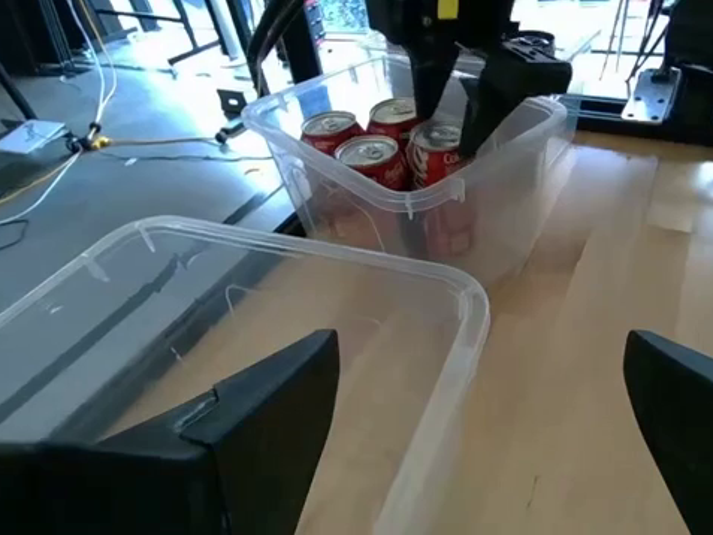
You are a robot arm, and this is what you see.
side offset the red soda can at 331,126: 10.2 centimetres left
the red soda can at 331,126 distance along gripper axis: 37.7 centimetres
